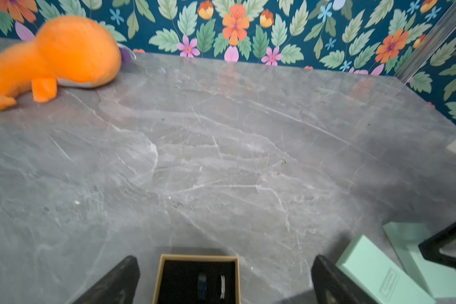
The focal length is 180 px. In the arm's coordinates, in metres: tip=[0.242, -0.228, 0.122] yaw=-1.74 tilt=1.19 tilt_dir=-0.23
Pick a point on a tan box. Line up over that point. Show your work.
Tan box: at (166, 257)
Going straight down, the gripper lands at: (212, 293)
Error right in the image ≈ -0.047 m
Error up in the image ≈ 0.026 m
Image right, in the arm's axes = (cos(yaw), sin(yaw)) = (cos(-1.74), sin(-1.74)) = (-0.168, -0.986)
Image up, in the arm's axes = (-sin(yaw), cos(yaw)) = (0.986, -0.168)
Move = error right × image right + error up × image up = -0.047 × (-0.168, -0.986) + 0.026 × (0.986, -0.168) = (0.034, 0.042) m
New position = tip + move = (0.242, -0.228) + (0.034, 0.042) = (0.276, -0.186) m
Length of the move = √(0.034² + 0.042²) = 0.054 m
Lined up already (within 0.02 m)? 0.054 ≥ 0.02, so no
